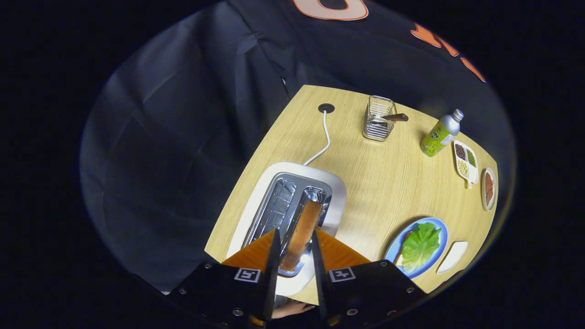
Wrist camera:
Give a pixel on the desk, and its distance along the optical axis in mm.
(x=379, y=183), 327 millimeters
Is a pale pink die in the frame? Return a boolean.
False
